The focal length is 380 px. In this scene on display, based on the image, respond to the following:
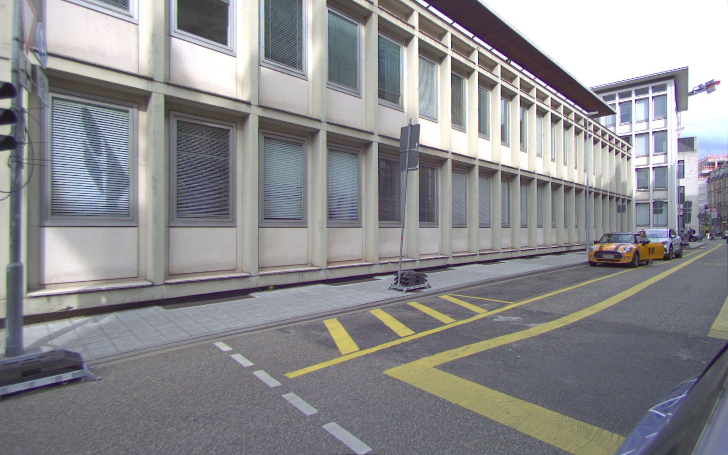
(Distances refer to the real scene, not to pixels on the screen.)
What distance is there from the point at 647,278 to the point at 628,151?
26.6m

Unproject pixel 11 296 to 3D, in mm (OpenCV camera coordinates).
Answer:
(-5224, 1061, 5658)

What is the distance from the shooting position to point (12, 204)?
5.68 m

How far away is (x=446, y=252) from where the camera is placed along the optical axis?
13746mm

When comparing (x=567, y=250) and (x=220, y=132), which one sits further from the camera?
(x=567, y=250)

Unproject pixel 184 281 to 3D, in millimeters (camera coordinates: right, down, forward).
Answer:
(-3409, 1102, 7349)

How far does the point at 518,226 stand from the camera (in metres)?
17.7

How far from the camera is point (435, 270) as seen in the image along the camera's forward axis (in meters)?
12.3

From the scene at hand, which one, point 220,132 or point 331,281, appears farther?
point 331,281

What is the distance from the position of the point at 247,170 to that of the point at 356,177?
11.7 feet

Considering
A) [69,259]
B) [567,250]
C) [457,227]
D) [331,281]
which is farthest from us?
[567,250]

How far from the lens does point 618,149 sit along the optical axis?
102 ft

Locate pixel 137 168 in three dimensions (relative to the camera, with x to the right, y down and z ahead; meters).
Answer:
(-4.20, -1.00, 7.12)

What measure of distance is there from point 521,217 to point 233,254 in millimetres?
13964

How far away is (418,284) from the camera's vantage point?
30.2ft

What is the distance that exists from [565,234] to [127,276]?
71.6 feet

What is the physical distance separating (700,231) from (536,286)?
54.1 m

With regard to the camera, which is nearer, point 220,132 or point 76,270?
point 76,270

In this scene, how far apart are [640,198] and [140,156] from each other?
4202 centimetres

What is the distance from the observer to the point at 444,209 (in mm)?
13827

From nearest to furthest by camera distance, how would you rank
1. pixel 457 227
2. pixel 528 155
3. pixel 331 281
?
pixel 331 281 < pixel 457 227 < pixel 528 155

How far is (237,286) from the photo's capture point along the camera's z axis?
8.09 m

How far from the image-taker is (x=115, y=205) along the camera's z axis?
6.88m
